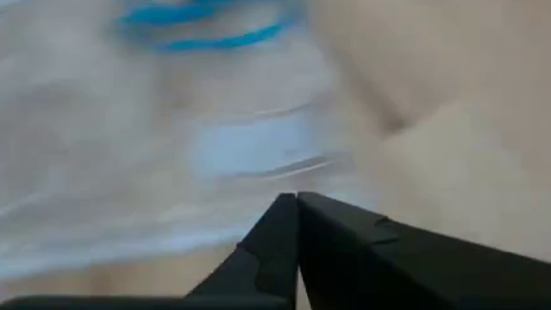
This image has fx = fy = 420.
(1) If you stretched a string from the surface at [12, 215] straight to the surface at [280, 245], how long would it be? Give it in cm. Digits only.
Solution: 14.7
(2) How far from the surface at [77, 211] is the surface at [194, 118]? Give it in cm. Digits only.
Solution: 6.1
(3) In this image, is the surface at [144, 121] over 9 cm away from the camera?
Solution: yes
(4) How far back from the lens is the surface at [443, 100]? Give it in cm. Digits only.
Solution: 16.2
